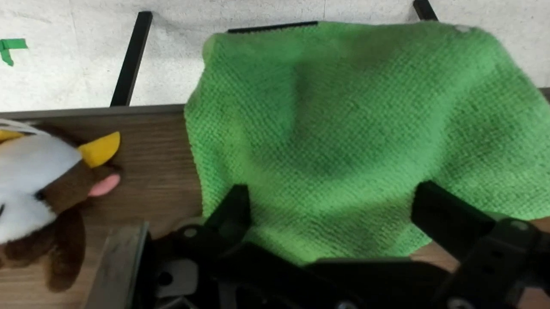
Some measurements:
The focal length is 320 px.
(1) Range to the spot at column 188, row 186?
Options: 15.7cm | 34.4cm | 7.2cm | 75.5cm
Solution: 15.7cm
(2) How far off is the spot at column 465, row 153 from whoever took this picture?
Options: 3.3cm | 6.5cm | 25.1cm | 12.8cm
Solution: 12.8cm
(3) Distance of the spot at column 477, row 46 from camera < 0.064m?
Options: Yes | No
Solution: No
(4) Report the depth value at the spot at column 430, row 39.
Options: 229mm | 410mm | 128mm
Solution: 128mm
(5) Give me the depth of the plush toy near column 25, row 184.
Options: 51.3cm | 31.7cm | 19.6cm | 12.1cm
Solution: 12.1cm
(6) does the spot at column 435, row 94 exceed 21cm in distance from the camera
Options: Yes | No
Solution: No
